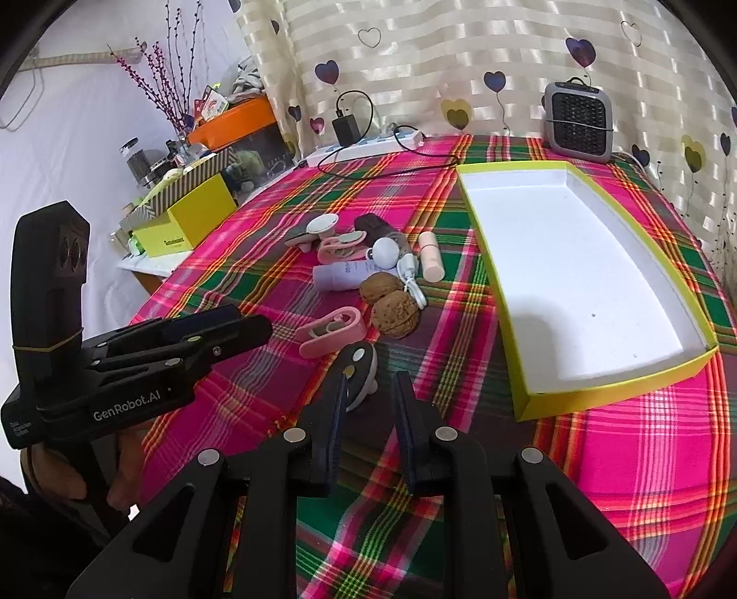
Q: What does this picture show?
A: A gripper reaches over a table with a plaid cloth, where a pile of small items sits beside a shallow white tray with a yellow-green rim.
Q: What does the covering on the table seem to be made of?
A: Woven fabric
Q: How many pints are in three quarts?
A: There are six pints in three quarts.
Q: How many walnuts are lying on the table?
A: Two
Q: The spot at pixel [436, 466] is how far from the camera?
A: 0.068 m
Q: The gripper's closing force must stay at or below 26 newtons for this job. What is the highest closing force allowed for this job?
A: The highest closing force allowed is 26 newtons.
